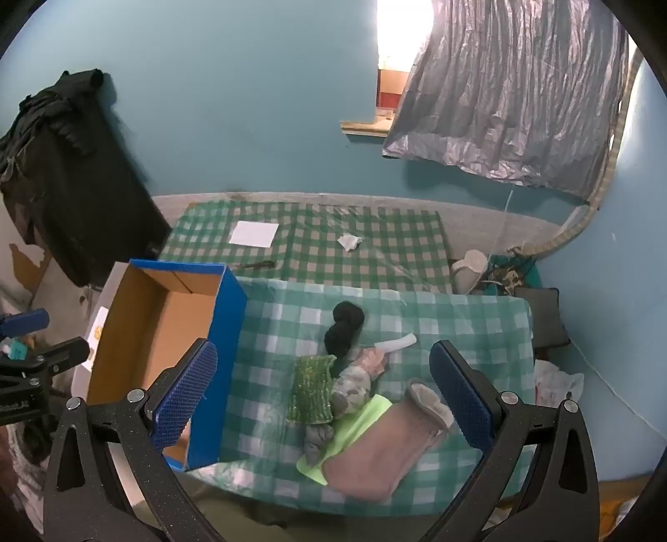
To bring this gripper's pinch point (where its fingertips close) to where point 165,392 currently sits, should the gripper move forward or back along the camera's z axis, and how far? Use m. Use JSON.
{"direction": "back", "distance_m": 0.063}

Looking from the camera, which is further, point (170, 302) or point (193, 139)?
point (193, 139)

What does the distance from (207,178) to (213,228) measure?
0.750ft

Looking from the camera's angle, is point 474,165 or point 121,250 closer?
point 474,165

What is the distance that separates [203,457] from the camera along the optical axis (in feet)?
0.845

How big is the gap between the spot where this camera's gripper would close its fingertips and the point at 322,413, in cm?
24.0

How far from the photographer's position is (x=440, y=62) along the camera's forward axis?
0.461 metres

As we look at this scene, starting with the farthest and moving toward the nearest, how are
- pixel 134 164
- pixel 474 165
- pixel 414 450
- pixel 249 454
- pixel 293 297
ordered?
pixel 134 164
pixel 474 165
pixel 293 297
pixel 249 454
pixel 414 450

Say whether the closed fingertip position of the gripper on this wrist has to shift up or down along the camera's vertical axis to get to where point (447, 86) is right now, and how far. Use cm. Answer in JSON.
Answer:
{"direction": "up", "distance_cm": 54.6}

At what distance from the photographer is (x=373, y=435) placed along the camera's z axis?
0.842ft

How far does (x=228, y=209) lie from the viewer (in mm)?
1067

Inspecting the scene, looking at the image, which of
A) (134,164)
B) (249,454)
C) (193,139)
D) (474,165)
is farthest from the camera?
(134,164)

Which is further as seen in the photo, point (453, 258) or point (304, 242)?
point (453, 258)

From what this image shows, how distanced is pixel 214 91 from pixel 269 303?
2.401ft

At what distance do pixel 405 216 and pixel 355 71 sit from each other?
591mm

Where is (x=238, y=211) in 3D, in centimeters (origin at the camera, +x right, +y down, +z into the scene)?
(-36.6, -25.5, 106.0)

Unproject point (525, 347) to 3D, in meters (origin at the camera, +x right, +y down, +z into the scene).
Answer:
(0.381, 0.146, 0.358)

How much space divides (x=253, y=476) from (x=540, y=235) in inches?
56.95

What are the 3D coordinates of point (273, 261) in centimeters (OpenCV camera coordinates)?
(-17.6, -3.1, 90.7)

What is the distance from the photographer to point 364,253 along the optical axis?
914mm

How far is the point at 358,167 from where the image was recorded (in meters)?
0.879

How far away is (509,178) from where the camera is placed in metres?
0.635

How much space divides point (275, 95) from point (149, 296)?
675 millimetres

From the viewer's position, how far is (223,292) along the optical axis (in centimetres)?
35.7

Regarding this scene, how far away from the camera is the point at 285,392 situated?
0.369m

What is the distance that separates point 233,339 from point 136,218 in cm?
108.6

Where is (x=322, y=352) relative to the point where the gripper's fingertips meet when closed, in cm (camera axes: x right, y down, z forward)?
(-0.1, 9.7, 27.4)
